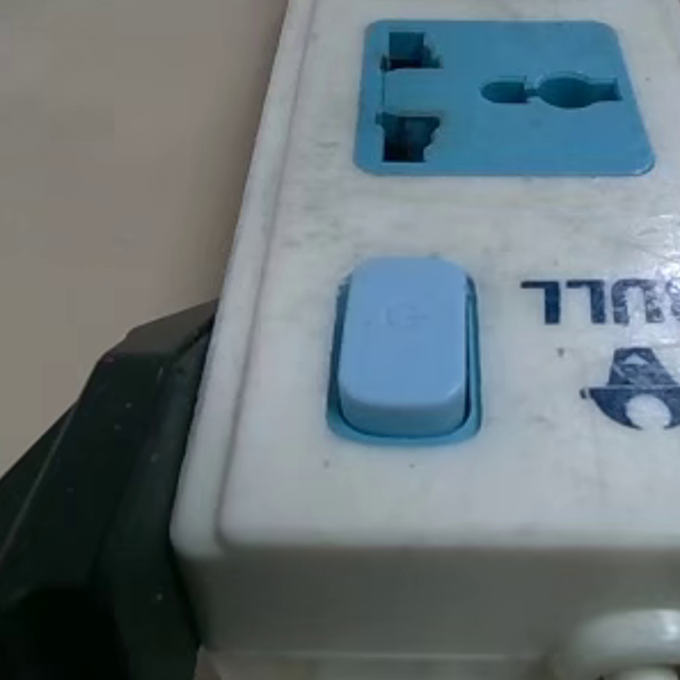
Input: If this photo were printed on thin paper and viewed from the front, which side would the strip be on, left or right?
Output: right
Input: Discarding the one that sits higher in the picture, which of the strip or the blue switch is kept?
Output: the blue switch
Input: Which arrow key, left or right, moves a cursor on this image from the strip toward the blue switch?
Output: left
